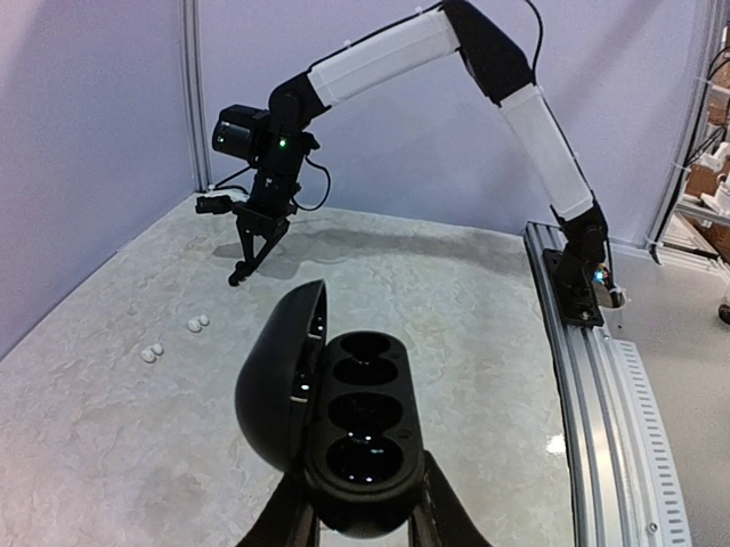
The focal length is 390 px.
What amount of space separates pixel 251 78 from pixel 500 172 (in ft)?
1.754

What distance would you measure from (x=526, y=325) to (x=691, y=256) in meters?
0.590

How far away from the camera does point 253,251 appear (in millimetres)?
548

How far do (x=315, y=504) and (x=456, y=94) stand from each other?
70.4cm

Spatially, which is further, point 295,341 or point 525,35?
point 525,35

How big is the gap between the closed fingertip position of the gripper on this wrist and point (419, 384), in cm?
32.9

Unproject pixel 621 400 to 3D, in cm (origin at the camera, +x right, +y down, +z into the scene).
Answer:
(31.0, 15.8, 37.5)

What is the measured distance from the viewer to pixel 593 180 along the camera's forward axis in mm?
659

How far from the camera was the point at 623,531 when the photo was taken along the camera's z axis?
0.802ft

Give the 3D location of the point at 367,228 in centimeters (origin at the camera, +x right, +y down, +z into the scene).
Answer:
(1.1, -7.2, 69.5)

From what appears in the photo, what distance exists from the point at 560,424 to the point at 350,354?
36.3 cm

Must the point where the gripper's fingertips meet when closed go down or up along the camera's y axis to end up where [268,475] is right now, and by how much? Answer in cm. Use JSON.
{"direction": "down", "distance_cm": 13.4}

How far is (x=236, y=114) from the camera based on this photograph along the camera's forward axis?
462 mm

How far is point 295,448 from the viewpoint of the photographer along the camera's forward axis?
0.214 feet

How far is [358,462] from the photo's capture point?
7.2cm

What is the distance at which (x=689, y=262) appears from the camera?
657 mm

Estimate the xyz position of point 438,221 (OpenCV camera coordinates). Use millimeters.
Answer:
(159, -97, 791)

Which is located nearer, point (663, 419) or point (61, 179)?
point (663, 419)

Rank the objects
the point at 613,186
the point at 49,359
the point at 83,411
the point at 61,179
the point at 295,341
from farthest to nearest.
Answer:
the point at 613,186 > the point at 61,179 > the point at 49,359 > the point at 83,411 > the point at 295,341

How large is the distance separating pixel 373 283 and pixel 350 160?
31.6cm

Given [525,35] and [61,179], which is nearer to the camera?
[61,179]

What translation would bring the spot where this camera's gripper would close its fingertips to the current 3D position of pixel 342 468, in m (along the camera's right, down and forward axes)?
(-0.004, -0.013, -0.023)

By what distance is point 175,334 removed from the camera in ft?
1.469

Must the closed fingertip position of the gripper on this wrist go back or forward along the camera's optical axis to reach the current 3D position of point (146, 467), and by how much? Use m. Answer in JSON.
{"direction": "forward", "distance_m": 0.202}

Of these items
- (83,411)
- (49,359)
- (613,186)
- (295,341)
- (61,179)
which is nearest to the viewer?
(295,341)

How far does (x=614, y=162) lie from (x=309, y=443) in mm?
786

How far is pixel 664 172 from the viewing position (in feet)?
1.970
